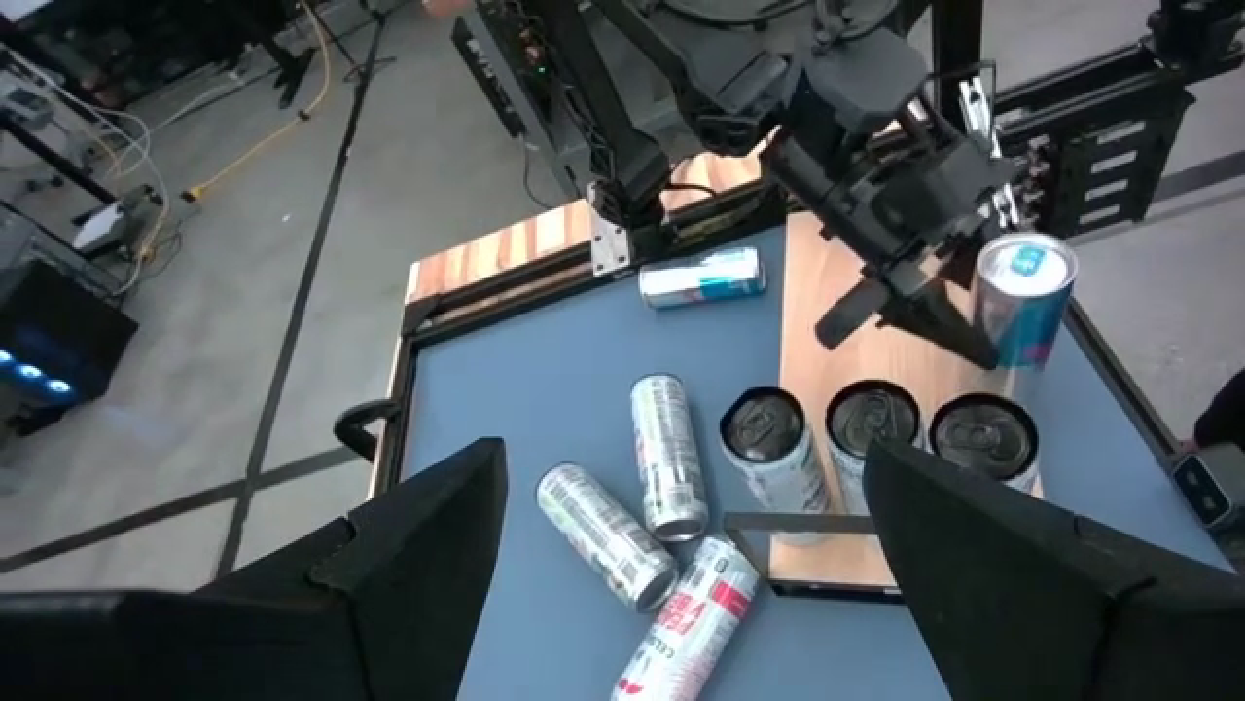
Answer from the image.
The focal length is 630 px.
<question>From the camera, how far is the silver can at (675, 507)?</question>
<answer>approximately 55.1 centimetres</answer>
<question>How far back from the lens is the tall silver-and-blue beverage can at (1026, 261)?</question>
<answer>approximately 40.2 centimetres</answer>
<question>3 centimetres wide hole, the silver can at (675, 507) pass or not
Reply YES or NO.</question>
<answer>NO</answer>
<question>Longest side of the silver can at (675, 507) — how long?</question>
<answer>approximately 16.1 centimetres</answer>
